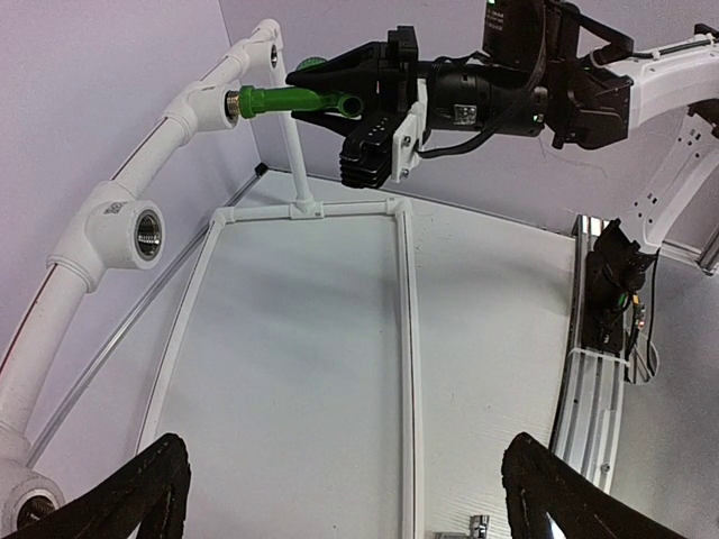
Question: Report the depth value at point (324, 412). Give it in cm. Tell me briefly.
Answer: In this image, the depth of point (324, 412) is roughly 49.5 centimeters.

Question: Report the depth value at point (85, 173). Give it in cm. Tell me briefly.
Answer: In this image, the depth of point (85, 173) is roughly 51.3 centimeters.

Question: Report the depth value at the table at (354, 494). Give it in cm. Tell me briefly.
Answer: In this image, the depth of the table at (354, 494) is roughly 41.6 centimeters.

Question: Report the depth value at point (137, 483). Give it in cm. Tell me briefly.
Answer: In this image, the depth of point (137, 483) is roughly 6.6 centimeters.

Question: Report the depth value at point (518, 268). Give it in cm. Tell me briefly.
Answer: In this image, the depth of point (518, 268) is roughly 62.2 centimeters.

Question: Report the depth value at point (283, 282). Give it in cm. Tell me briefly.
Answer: In this image, the depth of point (283, 282) is roughly 65.7 centimeters.

